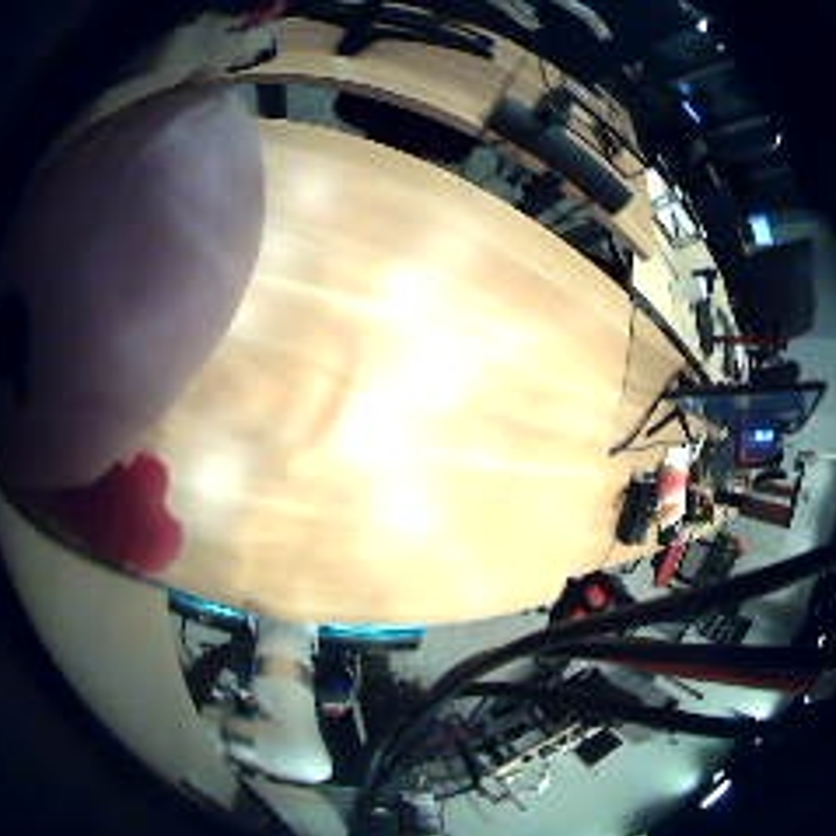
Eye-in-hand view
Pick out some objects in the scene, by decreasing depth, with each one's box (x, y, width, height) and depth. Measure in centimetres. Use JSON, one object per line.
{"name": "red object", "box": [584, 581, 28, 31], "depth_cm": 86.2}
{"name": "red object", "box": [658, 465, 31, 39], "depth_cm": 62.0}

